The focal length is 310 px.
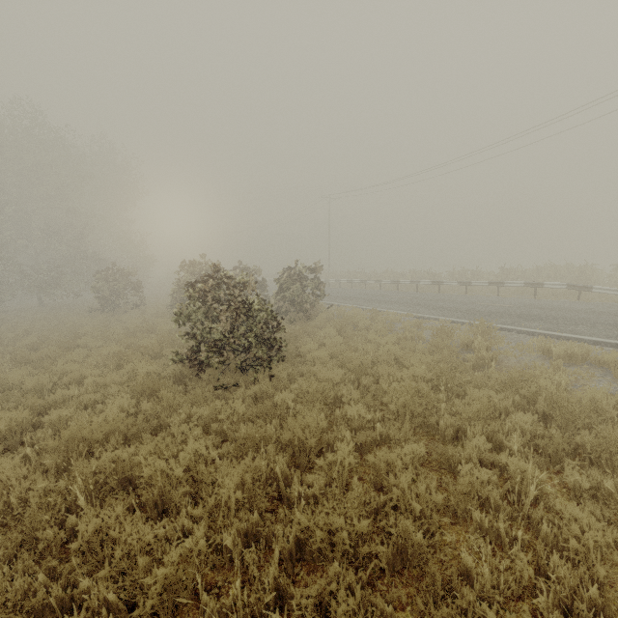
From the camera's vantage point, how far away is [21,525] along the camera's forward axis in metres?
3.42

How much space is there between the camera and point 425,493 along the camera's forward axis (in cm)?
349

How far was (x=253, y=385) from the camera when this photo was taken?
6.41 m

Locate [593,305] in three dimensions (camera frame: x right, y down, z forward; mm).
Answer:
(12029, -143, 13070)

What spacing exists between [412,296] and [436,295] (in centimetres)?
150

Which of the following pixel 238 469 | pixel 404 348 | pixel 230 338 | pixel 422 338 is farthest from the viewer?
pixel 422 338

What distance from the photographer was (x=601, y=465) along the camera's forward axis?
391 centimetres

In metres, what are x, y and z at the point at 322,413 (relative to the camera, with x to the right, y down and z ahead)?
(0.22, 1.78, 5.25)

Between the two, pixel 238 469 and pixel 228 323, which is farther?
pixel 228 323

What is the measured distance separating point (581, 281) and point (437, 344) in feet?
57.9

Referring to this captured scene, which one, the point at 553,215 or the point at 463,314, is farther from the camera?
the point at 553,215

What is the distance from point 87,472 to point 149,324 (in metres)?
11.4

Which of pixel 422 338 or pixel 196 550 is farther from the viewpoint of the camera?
pixel 422 338

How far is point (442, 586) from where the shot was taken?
2588 millimetres

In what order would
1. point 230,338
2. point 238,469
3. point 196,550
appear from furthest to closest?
1. point 230,338
2. point 238,469
3. point 196,550

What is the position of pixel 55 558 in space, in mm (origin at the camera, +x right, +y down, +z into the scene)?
(-2656, 2616, 3238)

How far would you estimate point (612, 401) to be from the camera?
4.94m

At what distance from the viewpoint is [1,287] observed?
1013 inches

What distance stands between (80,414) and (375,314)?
434 inches

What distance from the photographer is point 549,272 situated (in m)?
20.5
